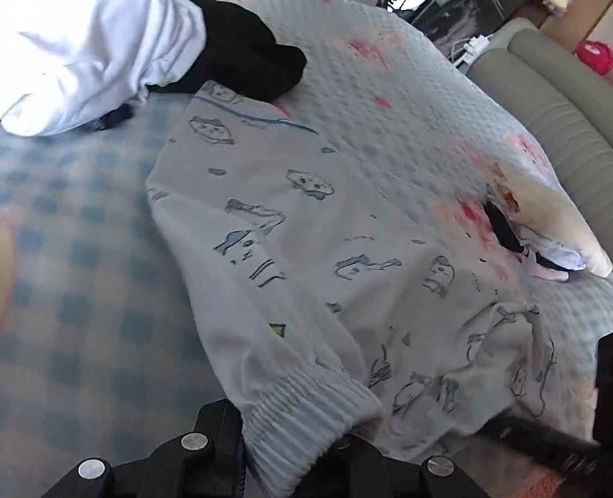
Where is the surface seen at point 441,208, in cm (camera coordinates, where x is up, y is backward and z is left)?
(5.1, -37.5, -16.0)

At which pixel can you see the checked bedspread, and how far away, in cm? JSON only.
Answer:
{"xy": [62, 266], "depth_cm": 12.8}

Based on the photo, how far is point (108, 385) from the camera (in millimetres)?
115

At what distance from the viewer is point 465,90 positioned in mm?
884

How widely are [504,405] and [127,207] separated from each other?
0.902 feet

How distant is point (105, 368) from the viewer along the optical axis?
11.8cm

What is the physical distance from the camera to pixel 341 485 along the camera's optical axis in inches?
2.58

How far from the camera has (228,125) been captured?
0.278 meters

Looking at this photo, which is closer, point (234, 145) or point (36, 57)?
point (36, 57)

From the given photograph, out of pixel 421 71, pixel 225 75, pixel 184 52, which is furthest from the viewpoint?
pixel 421 71

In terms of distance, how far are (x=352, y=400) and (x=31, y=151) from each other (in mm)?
243

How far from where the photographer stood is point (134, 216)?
17.0cm

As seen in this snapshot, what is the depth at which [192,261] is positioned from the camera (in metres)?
0.137

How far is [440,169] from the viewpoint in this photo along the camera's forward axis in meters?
0.480

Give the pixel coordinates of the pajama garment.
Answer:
(324,266)

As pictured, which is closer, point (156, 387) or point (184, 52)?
point (156, 387)

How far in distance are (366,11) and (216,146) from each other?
1.047 m

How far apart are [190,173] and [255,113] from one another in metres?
0.123

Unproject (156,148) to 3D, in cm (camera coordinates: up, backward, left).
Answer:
(7.5, -21.7, 10.4)
